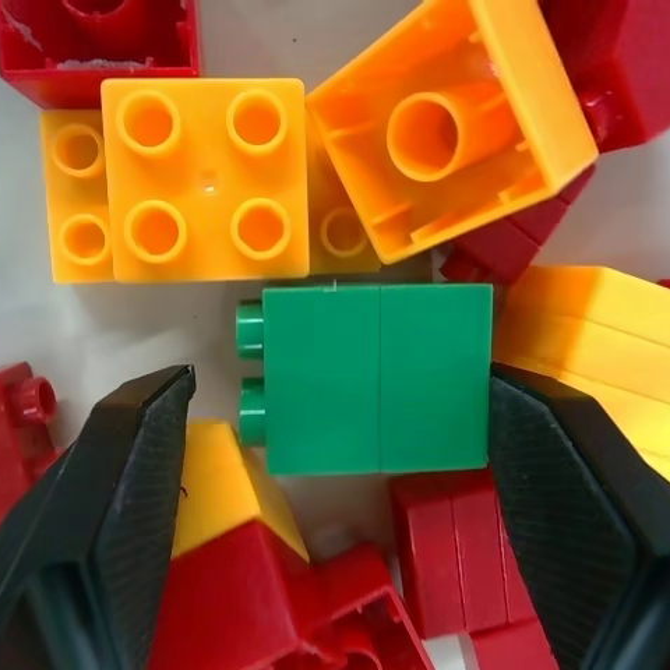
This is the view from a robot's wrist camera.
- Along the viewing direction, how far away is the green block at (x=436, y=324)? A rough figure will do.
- 4 inches
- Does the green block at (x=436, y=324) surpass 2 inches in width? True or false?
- false
